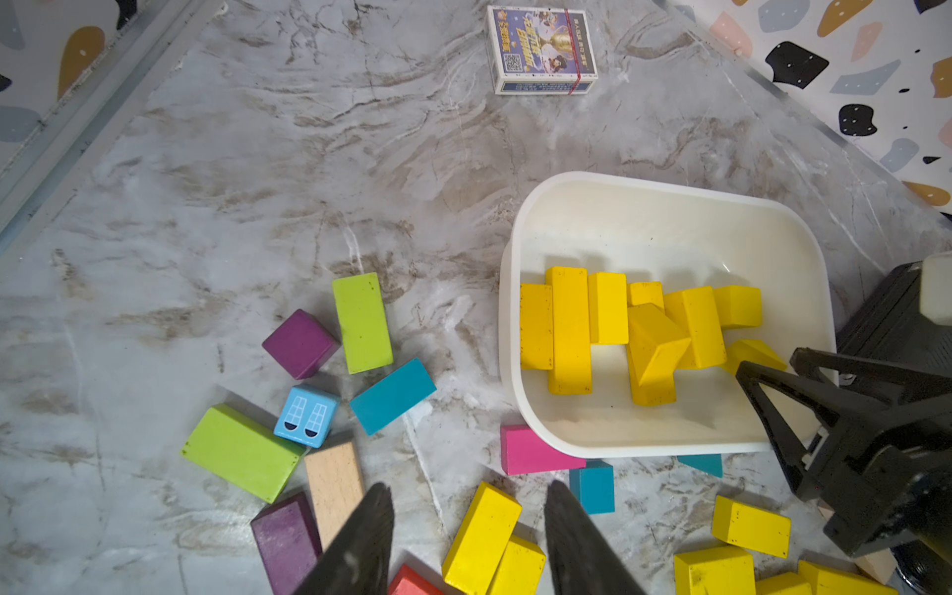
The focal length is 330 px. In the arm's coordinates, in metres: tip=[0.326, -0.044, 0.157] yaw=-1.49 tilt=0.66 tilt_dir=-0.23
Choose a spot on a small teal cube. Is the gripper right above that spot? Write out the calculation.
Small teal cube: pixel (305, 418)
Spot straight below the gripper: (422, 420)
Offset right in the image ~ -0.072 m
Offset up in the image ~ 0.006 m
Image right, in the arm's axes = (cos(yaw), sin(yaw)) = (cos(-1.49), sin(-1.49)) = (0.081, -0.997)
Image up, in the arm's axes = (-sin(yaw), cos(yaw)) = (0.997, 0.081)
Move = offset right * image right + offset up * image up = -0.072 * (0.081, -0.997) + 0.006 * (0.997, 0.081) = (0.000, 0.072) m
Goal = tip + move = (0.326, -0.044) + (0.000, 0.072) = (0.326, 0.028) m
Distance to move = sqrt(0.000**2 + 0.072**2) = 0.072 m
Lined up (within 0.02 m)? 0.072 >= 0.02, so no
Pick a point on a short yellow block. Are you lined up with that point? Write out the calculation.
Short yellow block: pixel (606, 283)
Spot straight below the gripper: (422, 420)
Offset right in the image ~ 0.128 m
Offset up in the image ~ 0.089 m
Image right, in the arm's axes = (cos(yaw), sin(yaw)) = (cos(-1.49), sin(-1.49)) = (0.081, -0.997)
Image up, in the arm's axes = (-sin(yaw), cos(yaw)) = (0.997, 0.081)
Move = offset right * image right + offset up * image up = 0.128 * (0.081, -0.997) + 0.089 * (0.997, 0.081) = (0.099, -0.120) m
Goal = tip + move = (0.326, -0.044) + (0.099, -0.120) = (0.425, -0.164) m
Distance to move = sqrt(0.099**2 + (-0.120)**2) = 0.156 m
Lined up (within 0.02 m)? 0.156 >= 0.02, so no
